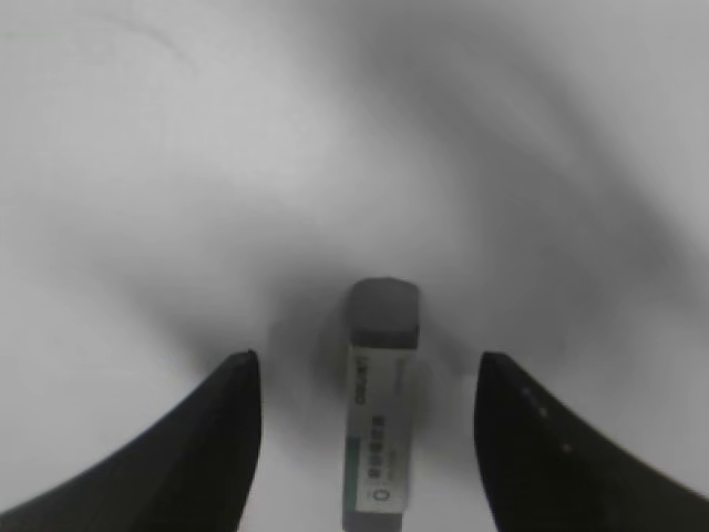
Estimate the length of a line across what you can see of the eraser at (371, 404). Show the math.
Physical size ≈ 1.5 cm
Opposite edges: (348, 404), (413, 405)
Size in the image = √((413 − 348)² + (405 − 404)²) = 65 px
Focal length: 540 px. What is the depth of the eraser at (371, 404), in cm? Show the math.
Depth = focal length × physical size / size in the image = 540 × 1.5 / 65 = 12.5 cm
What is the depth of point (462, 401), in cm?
13.7
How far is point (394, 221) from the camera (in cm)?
12.3
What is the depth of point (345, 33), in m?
0.11
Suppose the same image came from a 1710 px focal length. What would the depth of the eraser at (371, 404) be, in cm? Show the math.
Depth = focal length × physical size / size in the image = 1710 × 1.5 / 65 = 39.5 cm
